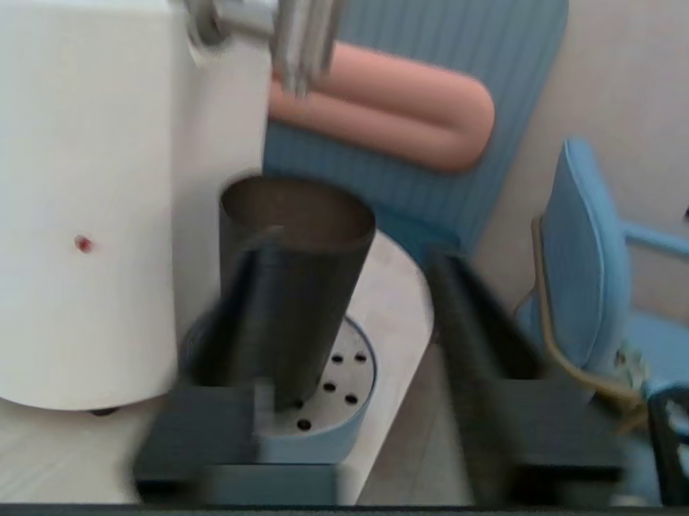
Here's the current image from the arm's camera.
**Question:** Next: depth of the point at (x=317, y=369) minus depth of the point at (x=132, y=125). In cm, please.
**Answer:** ~7.1cm

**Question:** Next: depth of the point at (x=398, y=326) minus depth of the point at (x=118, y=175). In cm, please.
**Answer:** ~23.5cm

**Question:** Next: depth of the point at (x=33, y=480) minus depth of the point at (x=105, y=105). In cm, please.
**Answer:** ~7.1cm

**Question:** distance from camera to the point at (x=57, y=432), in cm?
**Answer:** ~28.1cm

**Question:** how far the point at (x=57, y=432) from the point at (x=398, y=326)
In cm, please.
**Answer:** ~28.2cm

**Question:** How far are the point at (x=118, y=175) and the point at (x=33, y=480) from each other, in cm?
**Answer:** ~19.2cm

